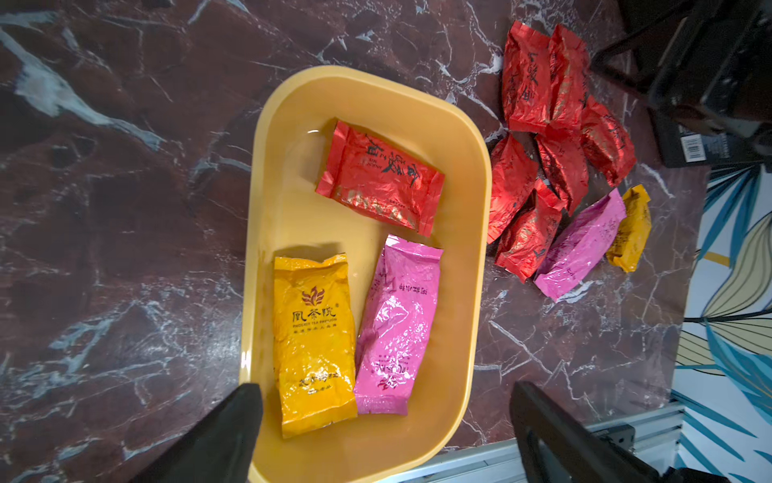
The axial distance from the jaws to the pink sachet near 400,306 is 10.8 centimeters.
To reach the pink sachet near 400,306, the hand has to go right.
